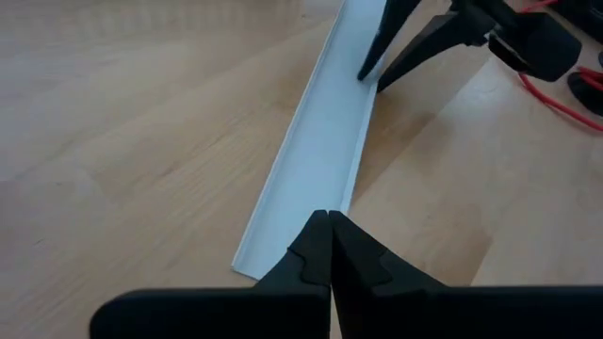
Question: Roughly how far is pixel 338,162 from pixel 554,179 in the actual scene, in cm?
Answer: About 20.6 cm.

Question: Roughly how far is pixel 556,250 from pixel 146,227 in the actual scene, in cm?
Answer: About 28.1 cm.

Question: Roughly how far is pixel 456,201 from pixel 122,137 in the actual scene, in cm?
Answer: About 22.5 cm.

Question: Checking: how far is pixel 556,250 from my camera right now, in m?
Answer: Estimated at 0.226 m.

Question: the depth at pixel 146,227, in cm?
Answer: Its depth is about 15.5 cm.

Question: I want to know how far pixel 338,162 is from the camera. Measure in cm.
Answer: Roughly 20.8 cm from the viewpoint.

